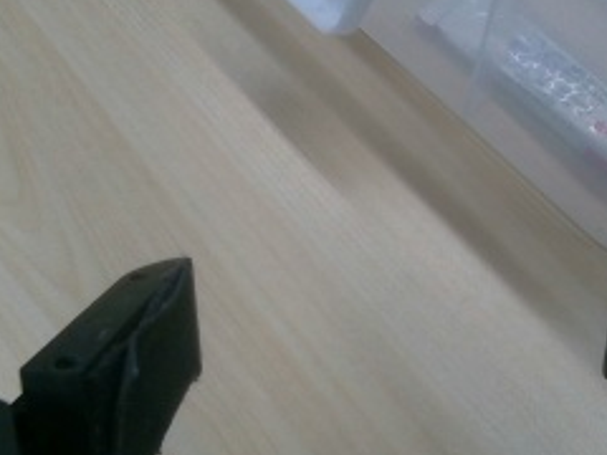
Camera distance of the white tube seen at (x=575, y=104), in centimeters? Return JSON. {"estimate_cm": 19.0}
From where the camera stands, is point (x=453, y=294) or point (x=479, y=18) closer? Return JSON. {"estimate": "point (x=453, y=294)"}
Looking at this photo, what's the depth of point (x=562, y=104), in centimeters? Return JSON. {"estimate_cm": 19.2}
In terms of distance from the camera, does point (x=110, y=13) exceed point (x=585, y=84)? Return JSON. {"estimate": true}
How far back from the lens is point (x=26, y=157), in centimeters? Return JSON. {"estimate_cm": 22.6}
